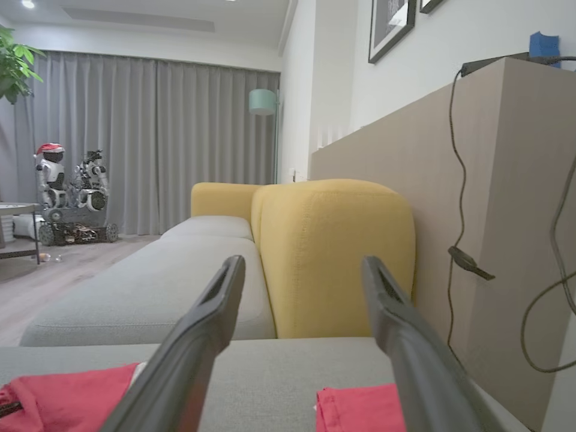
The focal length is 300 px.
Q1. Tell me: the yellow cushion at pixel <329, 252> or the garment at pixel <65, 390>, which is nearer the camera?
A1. the garment

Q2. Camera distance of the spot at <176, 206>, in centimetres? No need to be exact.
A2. 372 cm

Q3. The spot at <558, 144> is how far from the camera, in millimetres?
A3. 510 mm

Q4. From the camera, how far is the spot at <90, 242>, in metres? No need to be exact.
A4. 3.04 m

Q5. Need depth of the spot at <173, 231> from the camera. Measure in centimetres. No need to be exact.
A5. 197 cm

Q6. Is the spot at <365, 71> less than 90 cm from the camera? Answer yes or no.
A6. no

